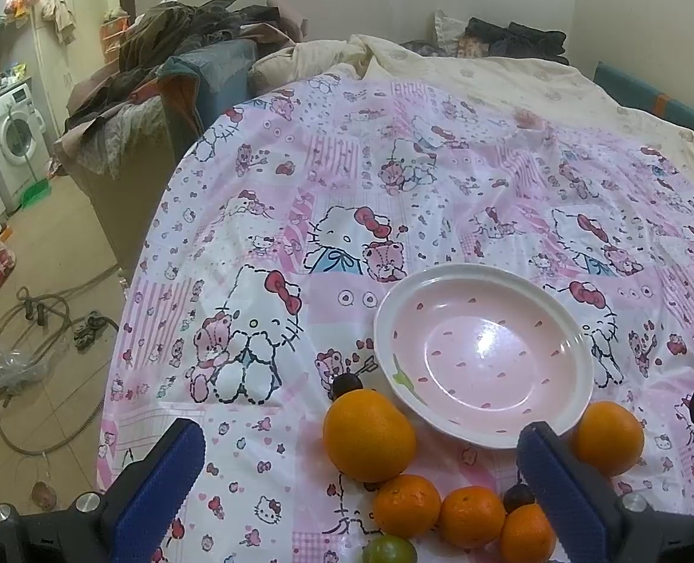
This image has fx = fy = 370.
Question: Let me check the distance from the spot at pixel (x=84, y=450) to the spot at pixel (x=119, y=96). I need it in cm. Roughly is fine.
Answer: 86

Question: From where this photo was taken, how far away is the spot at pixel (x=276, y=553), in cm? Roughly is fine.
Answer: 17

